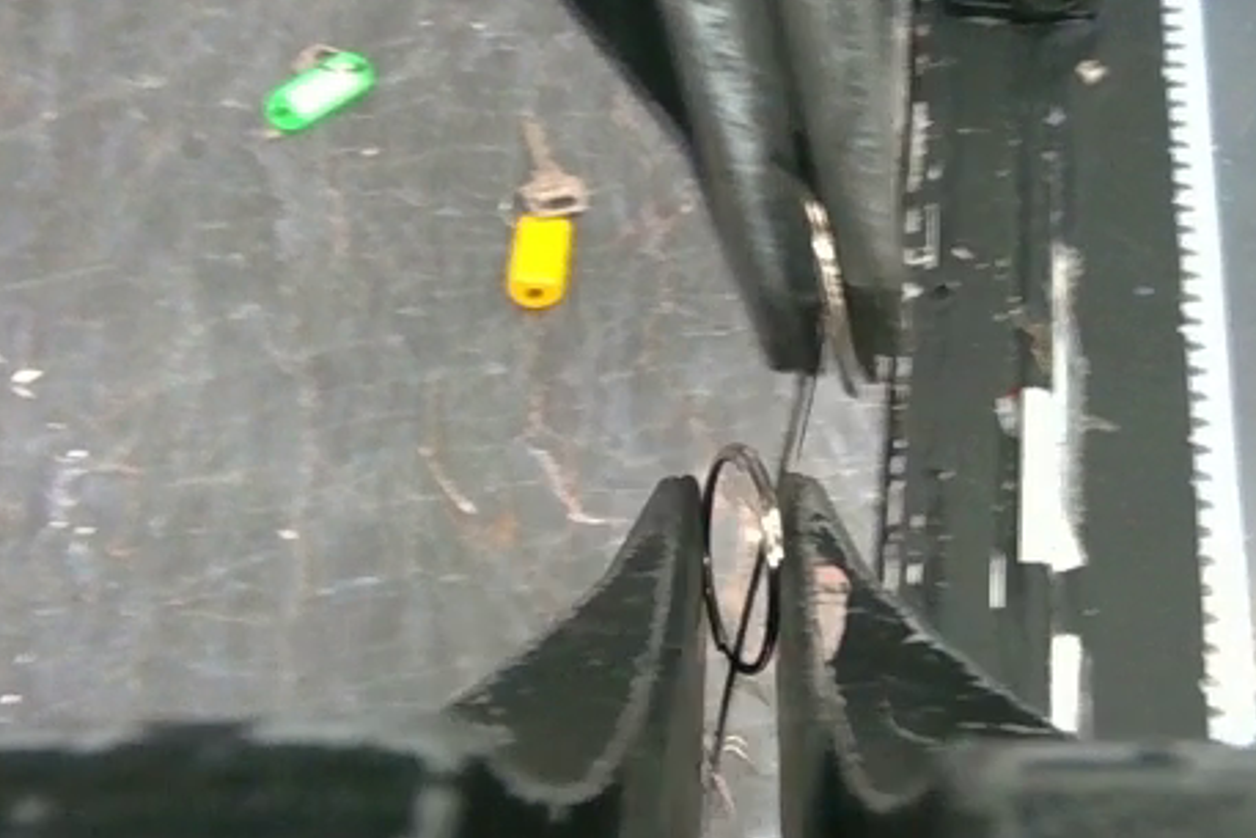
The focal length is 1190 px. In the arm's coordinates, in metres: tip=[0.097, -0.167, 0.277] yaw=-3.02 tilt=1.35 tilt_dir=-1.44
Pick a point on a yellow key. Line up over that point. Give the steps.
Yellow key: at (545, 232)
Going straight down, the gripper lands at: (739, 506)
Offset right in the picture ≈ -0.087 m
Offset up in the picture ≈ 0.213 m
Picture right, in the arm's axes = (cos(yaw), sin(yaw)) = (cos(-3.02), sin(-3.02)) = (-0.993, -0.121)
Picture up, in the arm's axes = (-sin(yaw), cos(yaw)) = (0.121, -0.993)
Move = offset right × picture right + offset up × picture up = -0.087 × (-0.993, -0.121) + 0.213 × (0.121, -0.993) = (0.112, -0.201) m
New position = tip + move = (0.097, -0.167) + (0.112, -0.201) = (0.209, -0.368) m
Distance to move = √(0.112² + (-0.201)²) = 0.230 m
Lined up before moving (within 0.02 m)? 0.230 ≥ 0.02, so no
